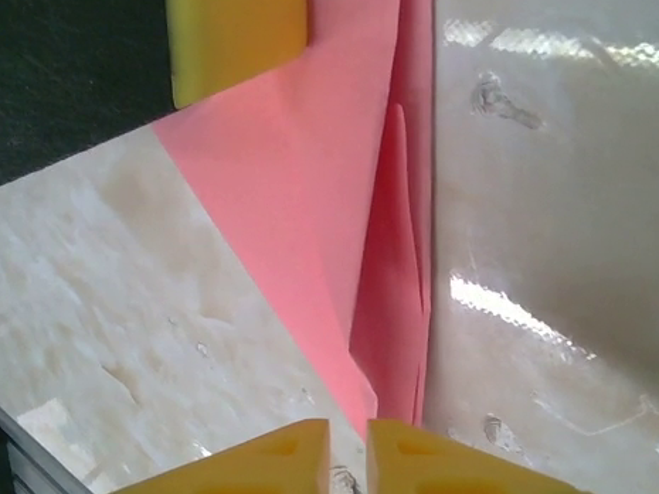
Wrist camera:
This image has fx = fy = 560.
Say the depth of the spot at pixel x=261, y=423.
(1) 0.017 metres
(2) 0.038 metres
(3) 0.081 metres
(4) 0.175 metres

4

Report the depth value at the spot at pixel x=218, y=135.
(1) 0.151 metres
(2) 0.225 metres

1

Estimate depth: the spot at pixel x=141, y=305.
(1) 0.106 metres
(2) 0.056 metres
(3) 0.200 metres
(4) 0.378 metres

3

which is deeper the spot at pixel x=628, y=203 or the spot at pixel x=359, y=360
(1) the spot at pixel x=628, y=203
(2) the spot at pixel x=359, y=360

2

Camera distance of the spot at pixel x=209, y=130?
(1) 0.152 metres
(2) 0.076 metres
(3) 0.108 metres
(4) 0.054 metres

1

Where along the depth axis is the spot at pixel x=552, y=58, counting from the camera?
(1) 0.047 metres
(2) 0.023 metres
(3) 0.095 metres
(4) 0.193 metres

3

